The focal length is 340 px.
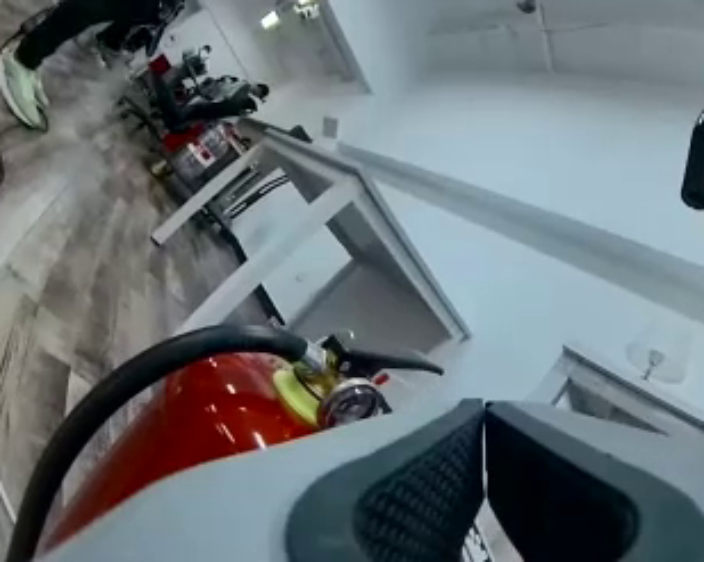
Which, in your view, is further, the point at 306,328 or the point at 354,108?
the point at 354,108

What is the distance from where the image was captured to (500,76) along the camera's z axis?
267.5cm

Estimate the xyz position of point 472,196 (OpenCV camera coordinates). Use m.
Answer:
(0.723, -0.520, 1.985)

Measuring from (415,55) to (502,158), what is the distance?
90.95 inches

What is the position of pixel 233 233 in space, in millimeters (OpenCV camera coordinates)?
(-1162, -441, 3484)

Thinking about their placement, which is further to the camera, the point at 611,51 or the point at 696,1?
the point at 611,51

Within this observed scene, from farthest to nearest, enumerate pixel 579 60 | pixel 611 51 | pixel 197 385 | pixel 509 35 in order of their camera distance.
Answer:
1. pixel 509 35
2. pixel 579 60
3. pixel 611 51
4. pixel 197 385

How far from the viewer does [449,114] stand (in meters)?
2.622

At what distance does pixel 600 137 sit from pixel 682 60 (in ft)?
3.064

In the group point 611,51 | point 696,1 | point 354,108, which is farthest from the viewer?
point 354,108

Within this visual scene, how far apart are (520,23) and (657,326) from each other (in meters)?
2.719

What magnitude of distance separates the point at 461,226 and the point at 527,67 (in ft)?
6.211

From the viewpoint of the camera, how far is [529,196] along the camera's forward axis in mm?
1602

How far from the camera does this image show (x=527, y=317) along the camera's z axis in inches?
54.25

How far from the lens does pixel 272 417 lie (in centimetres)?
18.0

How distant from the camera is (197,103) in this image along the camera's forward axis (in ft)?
10.002

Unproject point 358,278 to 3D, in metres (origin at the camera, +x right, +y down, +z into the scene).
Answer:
(0.039, -0.013, 2.150)

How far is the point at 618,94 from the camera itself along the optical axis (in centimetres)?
168.8

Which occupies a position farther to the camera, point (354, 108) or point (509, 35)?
point (354, 108)

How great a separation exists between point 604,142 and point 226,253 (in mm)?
2949

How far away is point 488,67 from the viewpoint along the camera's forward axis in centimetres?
283.9

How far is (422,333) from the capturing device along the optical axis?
1662mm

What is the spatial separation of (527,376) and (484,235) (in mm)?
871
